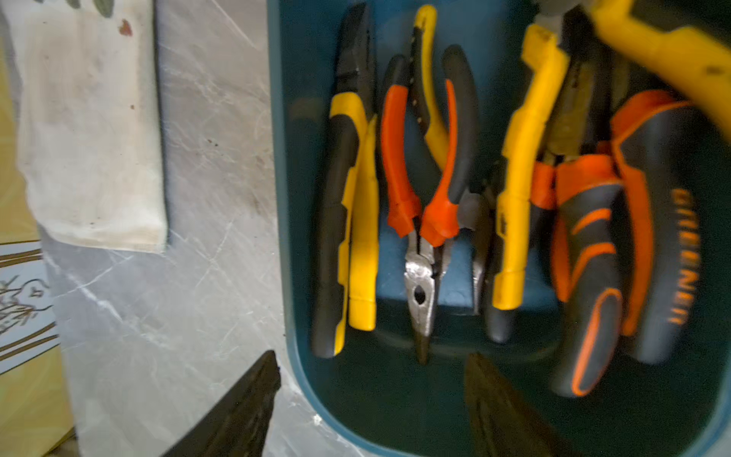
- Relative to the gripper, where exactly is the dark teal storage box at [389, 402]: left/right, above/below, ahead/behind? Measure in cm.
= right: 1.1 / down: 4.9 / forward: 1.6
- How far is the orange-handled pliers at [430, 238] beyond where the jaws currently end, along the gripper axis? Measure in cm.
= 5.5
- The orange-handled pliers at [430, 238] sideways from the fingers: how far? Measure in cm.
= right: 3.3
- In the gripper's own coordinates, how far up or down is the orange-handled pliers at [430, 238] from its approach axis? Measure in cm.
= up: 1.9
